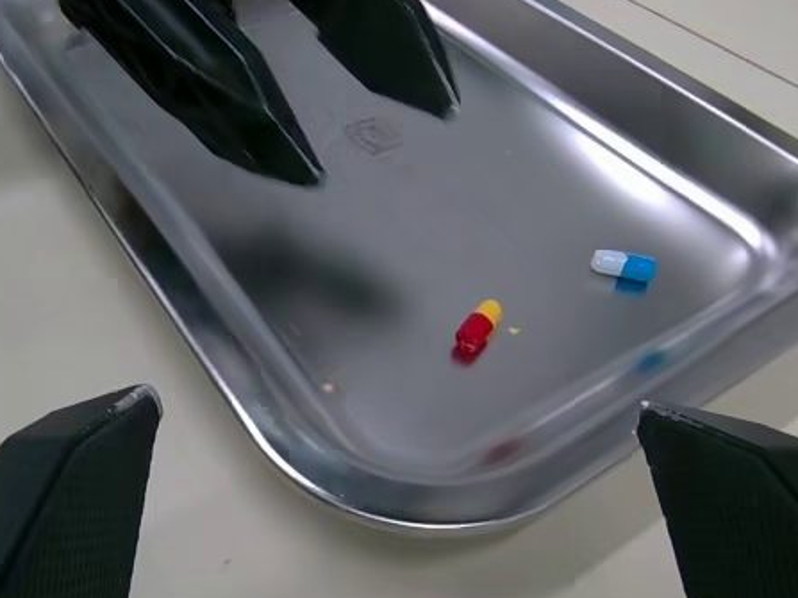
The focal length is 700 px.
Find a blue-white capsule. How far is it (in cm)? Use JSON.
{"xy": [634, 266], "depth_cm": 21.7}
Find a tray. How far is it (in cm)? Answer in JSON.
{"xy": [320, 300], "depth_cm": 20.6}
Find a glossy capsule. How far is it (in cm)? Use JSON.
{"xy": [475, 332], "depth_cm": 19.5}
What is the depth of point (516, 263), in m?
0.223
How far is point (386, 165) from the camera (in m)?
0.250
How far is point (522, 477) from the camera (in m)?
0.142
